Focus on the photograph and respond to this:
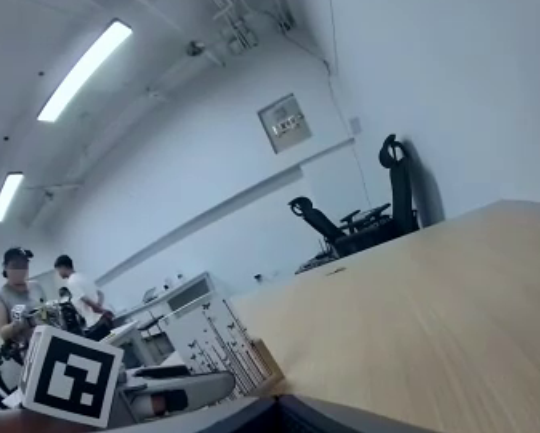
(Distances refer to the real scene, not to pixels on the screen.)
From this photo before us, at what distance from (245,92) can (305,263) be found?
1.967m

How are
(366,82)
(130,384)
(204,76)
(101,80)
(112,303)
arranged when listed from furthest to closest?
(112,303)
(204,76)
(101,80)
(366,82)
(130,384)

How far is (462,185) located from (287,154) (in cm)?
193.3

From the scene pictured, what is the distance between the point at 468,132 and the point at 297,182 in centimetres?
202.8

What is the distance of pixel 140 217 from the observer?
315.5 cm

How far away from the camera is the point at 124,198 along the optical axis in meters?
3.187

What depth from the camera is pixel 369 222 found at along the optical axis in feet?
5.410

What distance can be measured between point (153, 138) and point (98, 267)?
2276 mm

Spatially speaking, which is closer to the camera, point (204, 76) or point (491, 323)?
point (491, 323)

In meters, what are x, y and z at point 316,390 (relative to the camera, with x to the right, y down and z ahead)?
(0.047, 0.173, 0.199)

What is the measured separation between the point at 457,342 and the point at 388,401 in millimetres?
93

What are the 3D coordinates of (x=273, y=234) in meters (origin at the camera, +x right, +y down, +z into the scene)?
(0.035, 0.207, 2.791)

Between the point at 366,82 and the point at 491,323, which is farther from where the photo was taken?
the point at 366,82

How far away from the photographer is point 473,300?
21.9 cm

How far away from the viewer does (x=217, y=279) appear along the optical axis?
3.041 meters

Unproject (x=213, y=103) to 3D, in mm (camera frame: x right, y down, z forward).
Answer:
(-628, -1292, 2740)

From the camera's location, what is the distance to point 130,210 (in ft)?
10.444

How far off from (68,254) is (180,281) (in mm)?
2478

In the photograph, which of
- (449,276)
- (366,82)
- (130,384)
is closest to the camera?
(130,384)

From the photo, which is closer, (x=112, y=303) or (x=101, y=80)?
(x=101, y=80)

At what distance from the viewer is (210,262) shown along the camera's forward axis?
3039mm

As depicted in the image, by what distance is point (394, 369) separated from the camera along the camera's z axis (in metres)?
0.179

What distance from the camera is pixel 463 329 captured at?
0.183 metres
